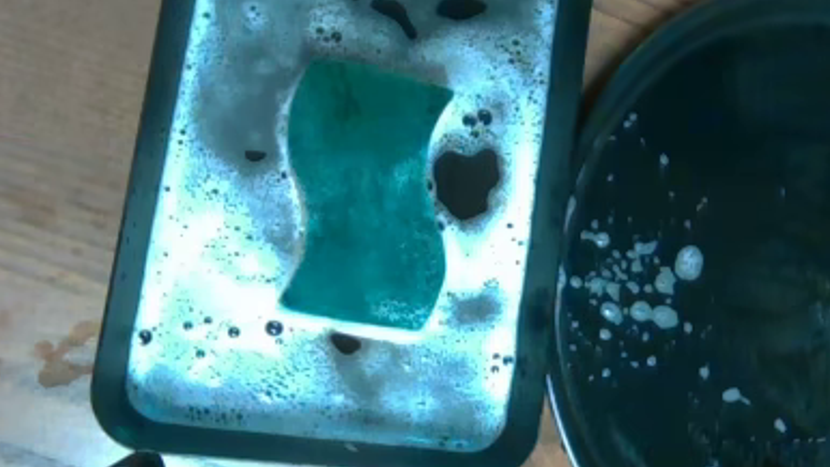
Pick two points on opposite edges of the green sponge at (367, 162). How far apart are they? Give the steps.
True size ≈ 11.4 cm
Edge pixels: (361, 322), (371, 66)
Size in pixels = sqrt((371 - 361)^2 + (322 - 66)^2) = 256 px
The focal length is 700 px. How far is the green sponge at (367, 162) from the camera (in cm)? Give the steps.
Distance = focal length * true size / size in pixels = 700 * 11.4 / 256 = 31.2 cm
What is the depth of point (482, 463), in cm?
33.1
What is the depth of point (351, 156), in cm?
30.9
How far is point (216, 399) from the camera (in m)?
0.31
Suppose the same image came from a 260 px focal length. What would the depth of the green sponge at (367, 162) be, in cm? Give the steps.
Distance = focal length * true size / size in pixels = 260 * 11.4 / 256 = 11.6 cm
